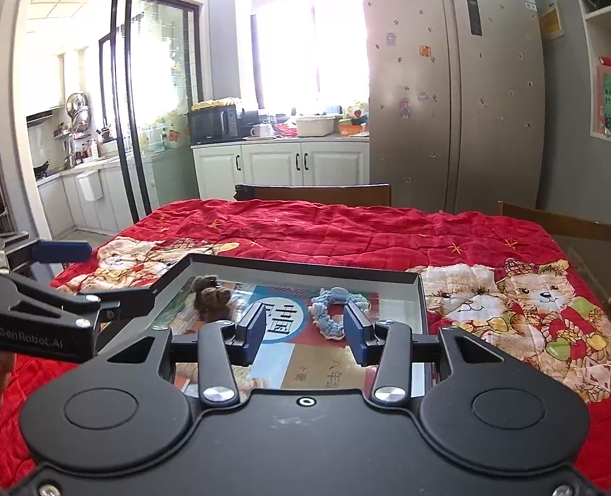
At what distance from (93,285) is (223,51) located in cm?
237.8

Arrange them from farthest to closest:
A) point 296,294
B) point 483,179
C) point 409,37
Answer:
1. point 483,179
2. point 409,37
3. point 296,294

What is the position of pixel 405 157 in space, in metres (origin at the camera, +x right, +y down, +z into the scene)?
(0.480, -0.430, 1.297)

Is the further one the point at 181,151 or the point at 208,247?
the point at 181,151

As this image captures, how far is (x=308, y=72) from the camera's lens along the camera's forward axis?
2006 mm

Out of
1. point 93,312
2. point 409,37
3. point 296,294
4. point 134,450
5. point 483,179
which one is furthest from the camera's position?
point 483,179

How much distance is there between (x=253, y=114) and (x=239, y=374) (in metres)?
2.125

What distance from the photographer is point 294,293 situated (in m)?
0.363

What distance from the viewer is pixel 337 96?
6.579 feet

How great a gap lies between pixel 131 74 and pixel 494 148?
221.3 cm

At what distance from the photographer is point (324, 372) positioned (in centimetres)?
25.3

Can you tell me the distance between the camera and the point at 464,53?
0.964 metres

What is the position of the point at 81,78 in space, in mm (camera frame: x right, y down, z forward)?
(-3010, -2233, 2522)

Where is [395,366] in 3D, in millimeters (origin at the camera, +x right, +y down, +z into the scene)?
(23, 31, 69)

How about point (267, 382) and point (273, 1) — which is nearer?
point (267, 382)

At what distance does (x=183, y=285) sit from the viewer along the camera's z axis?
38.7cm

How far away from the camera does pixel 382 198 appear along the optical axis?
0.734 metres

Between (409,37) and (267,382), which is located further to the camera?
(409,37)

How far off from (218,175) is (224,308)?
6.446 feet

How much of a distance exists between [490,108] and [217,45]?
2164mm

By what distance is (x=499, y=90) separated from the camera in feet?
3.233

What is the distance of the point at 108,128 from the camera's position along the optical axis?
2806 millimetres

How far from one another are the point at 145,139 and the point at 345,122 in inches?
56.20
